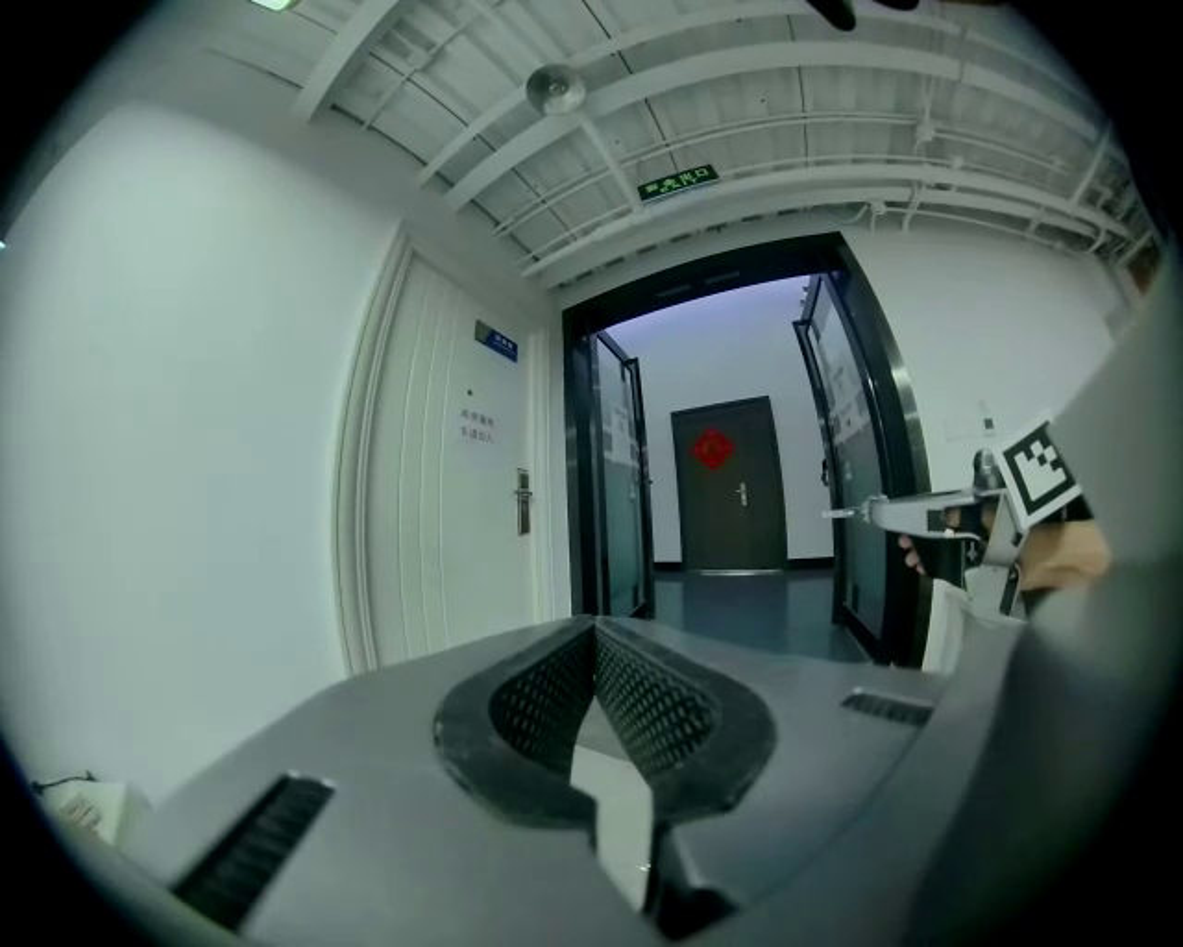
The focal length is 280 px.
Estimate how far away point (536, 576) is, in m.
1.397
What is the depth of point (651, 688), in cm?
7.0
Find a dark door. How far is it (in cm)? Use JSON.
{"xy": [731, 511], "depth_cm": 355.5}
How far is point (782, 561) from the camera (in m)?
3.144
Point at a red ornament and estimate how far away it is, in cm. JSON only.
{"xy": [712, 448], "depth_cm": 376.6}
